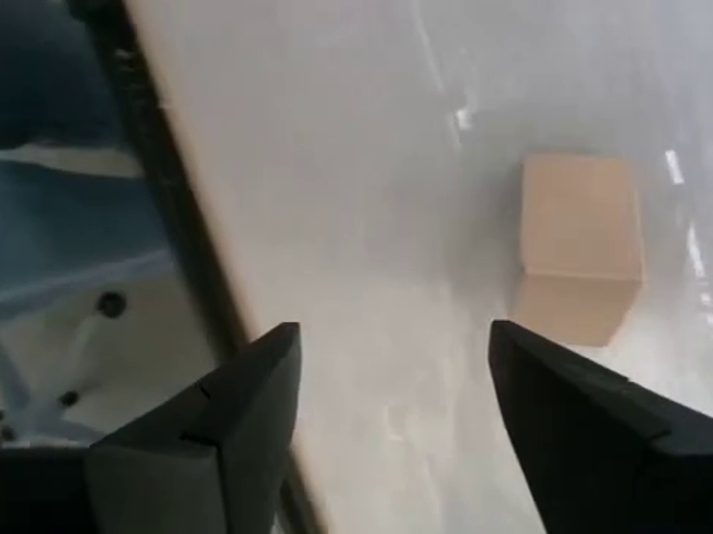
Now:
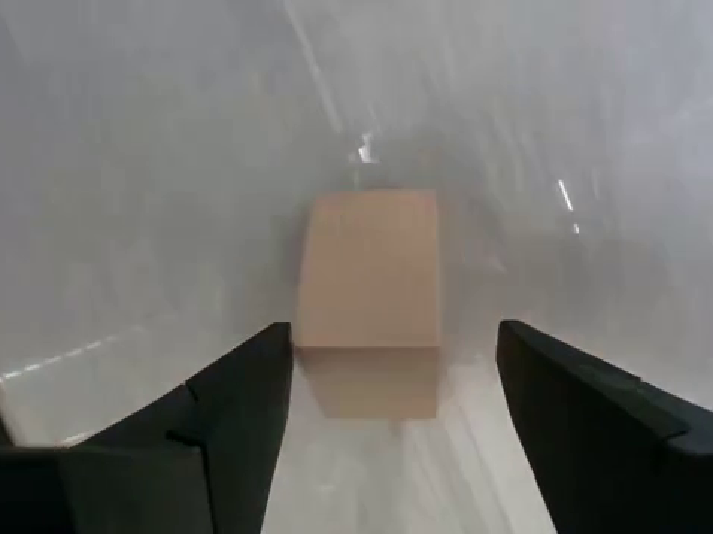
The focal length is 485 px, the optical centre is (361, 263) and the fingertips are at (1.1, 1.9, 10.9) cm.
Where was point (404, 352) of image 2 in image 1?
[604, 285]
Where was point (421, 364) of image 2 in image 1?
[612, 295]
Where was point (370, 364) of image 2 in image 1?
[571, 294]
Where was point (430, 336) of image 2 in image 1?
[628, 271]
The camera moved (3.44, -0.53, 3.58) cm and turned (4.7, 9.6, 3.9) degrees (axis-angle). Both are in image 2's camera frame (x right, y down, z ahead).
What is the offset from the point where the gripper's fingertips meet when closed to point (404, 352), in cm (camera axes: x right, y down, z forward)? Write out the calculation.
In image 1: (604, 285)
Lens distortion: small
Without the rotation = (604, 285) rotated by (-4.7, -9.6, -3.9) degrees = (513, 309)
Disparity in x = 513 - 404 = 109 px
Pixels from centre = 513 - 361 = 152 px
Depth = (focal length * move right - pixels from centre * move ahead) / disparity = (485 * 3.44 - 152 * 3.58) / 109 = (1668.4 - 544.16) / 109 = 1124.24 / 109 = 10.3 cm
Right of the camera = (x - centre x) * depth / focal length = (404 - 361) * 10.3 / 485 = 0.9 cm
Down from the camera = (y - centre y) * depth / focal length = (352 - 263) * 10.3 / 485 = 1.9 cm
From the fingertips = (right, down, depth) - fingertips = (0.9, 1.9, 10.3) - (1.1, 1.9, 10.9) = (-0.2, 0.0, -0.6) cm
Between the fingers? yes
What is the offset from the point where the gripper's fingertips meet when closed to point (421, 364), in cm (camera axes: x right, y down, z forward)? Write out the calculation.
In image 1: (612, 295)
Lens distortion: small
Without the rotation = (612, 295) rotated by (-4.7, -9.6, -3.9) degrees = (521, 318)
Disparity in x = 521 - 421 = 100 px
Pixels from centre = 521 - 361 = 160 px
Depth = (focal length * move right - pixels from centre * move ahead) / disparity = (485 * 3.44 - 160 * 3.58) / 100 = (1668.4 - 572.8) / 100 = 1095.6 / 100 = 11.0 cm
Right of the camera = (x - centre x) * depth / focal length = (421 - 361) * 11.0 / 485 = 1.4 cm
Down from the camera = (y - centre y) * depth / focal length = (364 - 263) * 11.0 / 485 = 2.3 cm
From the fingertips = (right, down, depth) - fingertips = (1.4, 2.3, 11.0) - (1.1, 1.9, 10.9) = (0.3, 0.4, 0.1) cm
Between the fingers? yes
